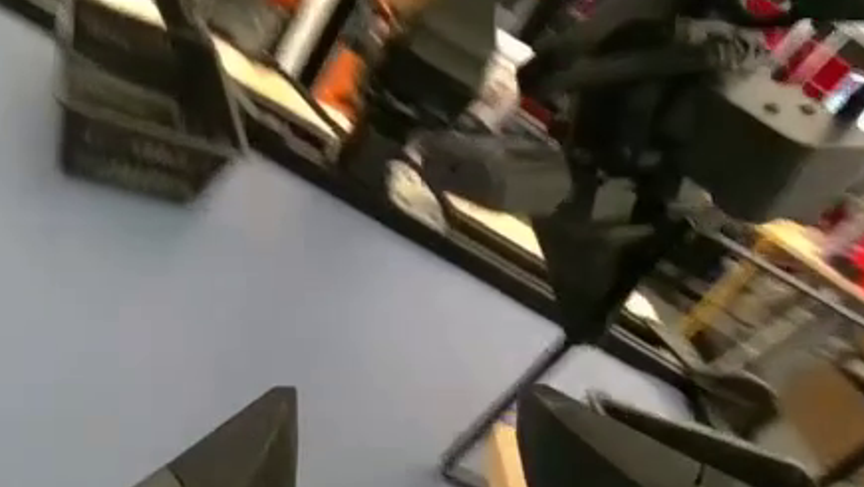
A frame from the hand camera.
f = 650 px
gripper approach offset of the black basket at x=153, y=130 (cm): 28.5
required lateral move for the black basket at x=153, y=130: left
